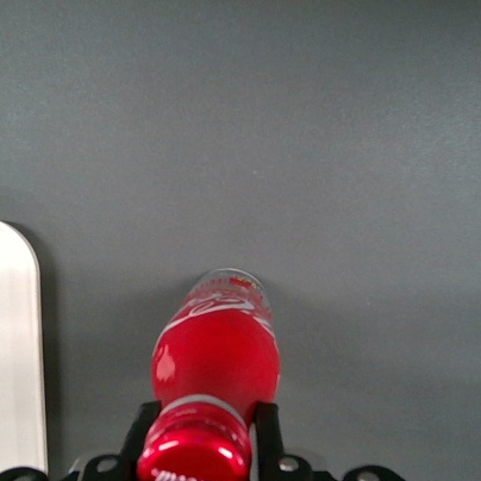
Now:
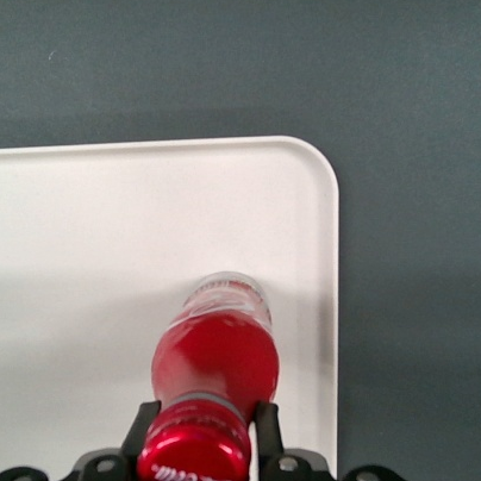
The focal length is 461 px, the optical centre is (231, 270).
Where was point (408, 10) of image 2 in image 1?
[91, 112]
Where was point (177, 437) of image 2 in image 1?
moved
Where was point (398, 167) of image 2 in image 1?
[87, 255]
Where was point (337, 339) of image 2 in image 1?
[37, 414]
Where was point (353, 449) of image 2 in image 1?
out of view
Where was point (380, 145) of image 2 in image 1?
[70, 234]
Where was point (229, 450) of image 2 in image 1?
moved
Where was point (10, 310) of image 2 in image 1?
out of view
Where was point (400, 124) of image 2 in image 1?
[88, 216]
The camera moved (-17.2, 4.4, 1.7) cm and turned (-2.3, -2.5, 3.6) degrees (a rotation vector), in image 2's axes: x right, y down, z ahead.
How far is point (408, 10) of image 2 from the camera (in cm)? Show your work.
Same point in image 1: (91, 112)
Lens distortion: small
Corrected for the turn = (91, 112) rotated by (2.3, 2.5, -3.6) degrees = (101, 102)
Parallax in x = 101 − 408 = -307 px
Pixels from centre = 101 − 231 = -130 px
Depth = (focal length × move right − pixels from centre × move ahead) ÷ parallax = (461 × (-17.2) − (-130) × 1.7) ÷ (-307) = (-7929.2 − (-221)) ÷ (-307) = -7708.2 ÷ (-307) = 25.1 cm
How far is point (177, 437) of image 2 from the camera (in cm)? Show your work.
Same point in image 1: it moved, so can't triangulate
Depth by eye ≈ 11.6 cm
